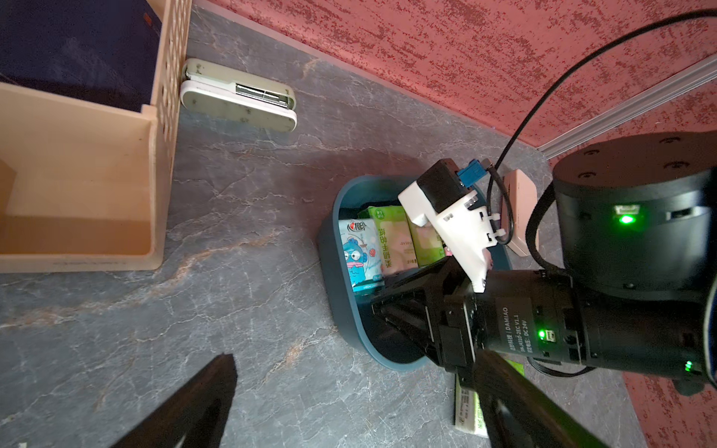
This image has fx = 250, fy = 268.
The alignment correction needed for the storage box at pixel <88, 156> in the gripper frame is 16 cm left and 5 cm up.
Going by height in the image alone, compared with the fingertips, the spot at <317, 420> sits lower.
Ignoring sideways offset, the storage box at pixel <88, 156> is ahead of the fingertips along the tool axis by 9 cm.
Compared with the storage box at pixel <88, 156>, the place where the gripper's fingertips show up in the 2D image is lower.
